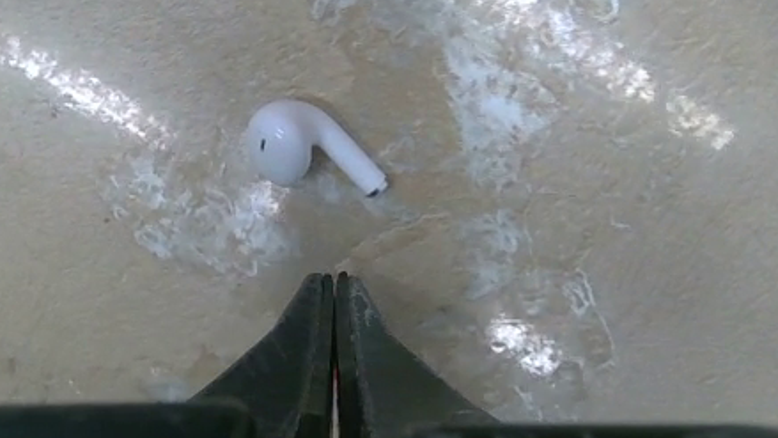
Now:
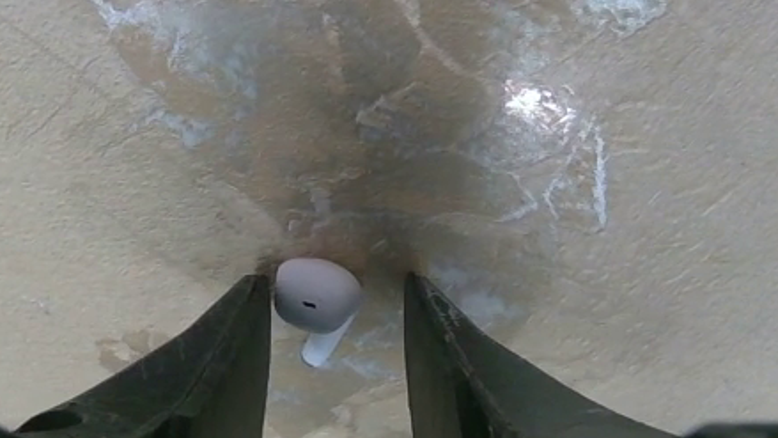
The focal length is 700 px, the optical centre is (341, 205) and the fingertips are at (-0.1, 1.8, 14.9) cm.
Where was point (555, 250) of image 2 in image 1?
[571, 43]
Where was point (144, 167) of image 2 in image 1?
out of view
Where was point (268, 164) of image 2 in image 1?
out of view
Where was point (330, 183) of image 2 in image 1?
out of view
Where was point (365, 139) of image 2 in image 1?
out of view
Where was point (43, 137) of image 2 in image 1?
out of view
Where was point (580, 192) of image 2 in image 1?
out of view
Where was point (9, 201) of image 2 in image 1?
out of view
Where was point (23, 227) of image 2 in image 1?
[56, 2]
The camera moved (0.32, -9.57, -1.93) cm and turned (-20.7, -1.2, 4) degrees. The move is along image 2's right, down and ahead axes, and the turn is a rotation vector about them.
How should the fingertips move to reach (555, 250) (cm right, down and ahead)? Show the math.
Match in image 1: (571, 43)
Lens distortion: small
Without the rotation = (571, 43) rotated by (20.7, 1.2, -4) degrees = (606, -286)
Disparity in y = -286 - 250 = -536 px
Pixels from centre = -286 - 205 = -491 px
Depth = (focal length * move down - pixels from centre * move ahead) / disparity = (700 * (-9.57) - (-491) * (-1.93)) / (-536) = (-6699 - 947.63) / (-536) = -7646.63 / (-536) = 14.3 cm
Right of the camera = (x - centre x) * depth / focal length = (555 - 341) * 14.3 / 700 = 4.4 cm
Down from the camera = (y - centre y) * depth / focal length = (250 - 205) * 14.3 / 700 = 0.9 cm
Offset = (right, down, depth) - fingertips = (4.4, 0.9, 14.3) - (-0.1, 1.8, 14.9) = (4.5, -0.9, -0.6) cm
Between the fingers? maybe
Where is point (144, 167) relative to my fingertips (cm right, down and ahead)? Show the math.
Match in image 1: out of view, so can't triangulate
Depth: about 13.6 cm
Right of the camera = (x - centre x) * depth / focal length = (144 - 341) * 13.6 / 700 = -3.8 cm
Down from the camera = (y - centre y) * depth / focal length = (167 - 205) * 13.6 / 700 = -0.7 cm
Offset = (right, down, depth) - fingertips = (-3.8, -0.7, 13.6) - (-0.1, 1.8, 14.9) = (-3.7, -2.5, -1.3) cm
Between the fingers? no
